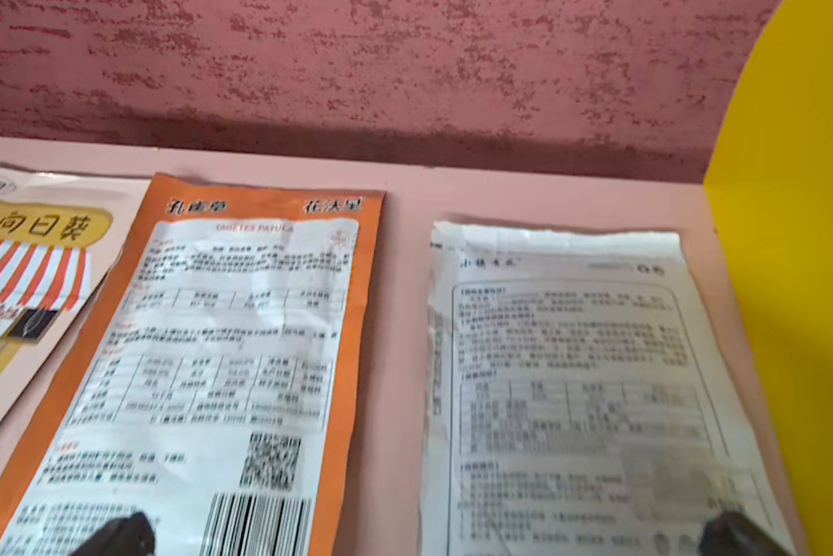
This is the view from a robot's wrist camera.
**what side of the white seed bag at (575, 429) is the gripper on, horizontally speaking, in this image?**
Left

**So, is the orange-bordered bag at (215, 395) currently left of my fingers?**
Yes

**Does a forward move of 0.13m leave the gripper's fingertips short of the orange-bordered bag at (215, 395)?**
No

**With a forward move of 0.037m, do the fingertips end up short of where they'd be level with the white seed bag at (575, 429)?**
Yes

